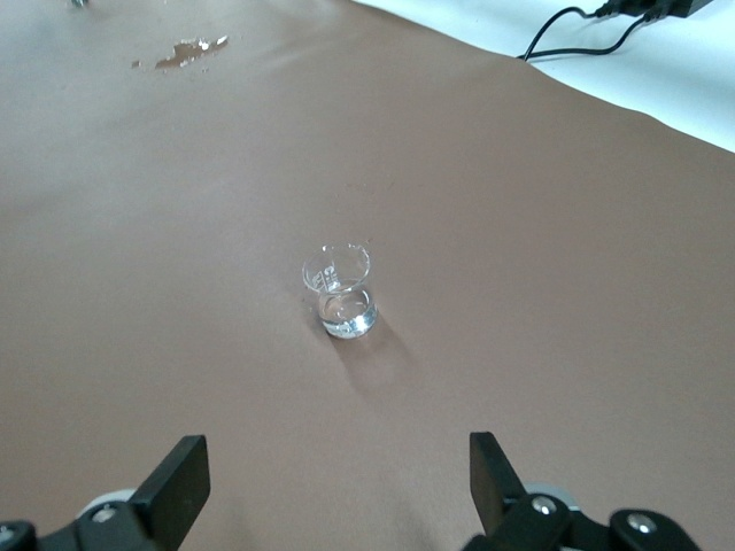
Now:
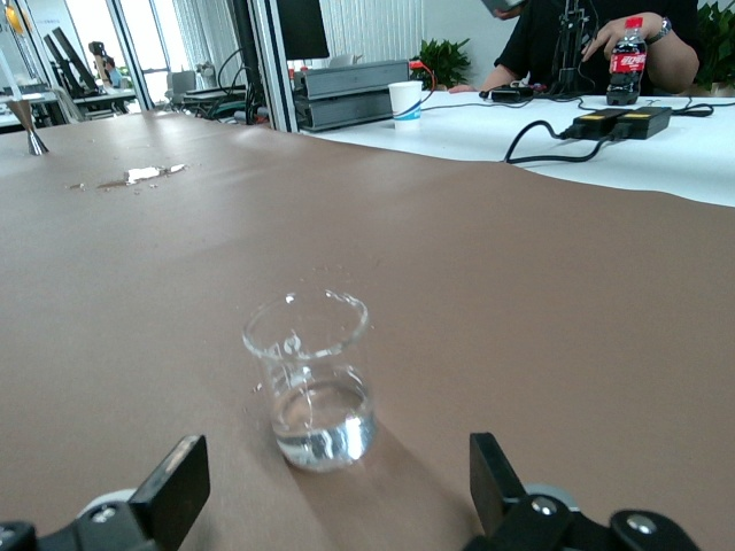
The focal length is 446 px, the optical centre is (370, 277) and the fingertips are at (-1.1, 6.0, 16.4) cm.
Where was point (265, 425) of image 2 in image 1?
[315, 311]
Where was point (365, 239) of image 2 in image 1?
[388, 155]
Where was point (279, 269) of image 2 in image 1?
[319, 183]
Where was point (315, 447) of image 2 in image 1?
[342, 328]
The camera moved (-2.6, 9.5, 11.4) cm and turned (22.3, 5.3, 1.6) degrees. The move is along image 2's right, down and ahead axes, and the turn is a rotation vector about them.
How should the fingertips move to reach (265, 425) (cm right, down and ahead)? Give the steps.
Same point in image 1: (315, 311)
Lens distortion: small
With the camera's turn undone = (315, 311) rotated by (-22.3, -5.3, -1.6) degrees = (267, 506)
Disparity in y = 506 - 425 = 81 px
Pixels from centre = 506 - 277 = 229 px
Depth = (focal length · move down - pixels from centre · move ahead) / disparity = (446 · 9.5 - 229 · 11.4) / 81 = (4237 - 2610.6) / 81 = 1626.4 / 81 = 20.1 cm
Right of the camera = (x - centre x) · depth / focal length = (265 - 370) · 20.1 / 446 = -4.7 cm
Down from the camera = (y - centre y) · depth / focal length = (425 - 277) · 20.1 / 446 = 6.7 cm
Offset = (right, down, depth) - fingertips = (-4.7, 6.7, 20.1) - (-1.1, 6.0, 16.4) = (-3.6, 0.7, 3.7) cm
Between the fingers? no
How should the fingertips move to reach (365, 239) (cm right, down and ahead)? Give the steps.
Same point in image 1: (388, 155)
Lens distortion: small
With the camera's turn undone = (388, 155) rotated by (-22.3, -5.3, -1.6) degrees = (345, 332)
Disparity in y = 332 - 239 = 93 px
Pixels from centre = 332 - 277 = 55 px
Depth = (focal length · move down - pixels from centre · move ahead) / disparity = (446 · 9.5 - 55 · 11.4) / 93 = (4237 - 627) / 93 = 3610 / 93 = 38.8 cm
Right of the camera = (x - centre x) · depth / focal length = (365 - 370) · 38.8 / 446 = -0.4 cm
Down from the camera = (y - centre y) · depth / focal length = (239 - 277) · 38.8 / 446 = -3.3 cm
Offset = (right, down, depth) - fingertips = (-0.4, -3.3, 38.8) - (-1.1, 6.0, 16.4) = (0.7, -9.3, 22.4) cm
Between the fingers? no
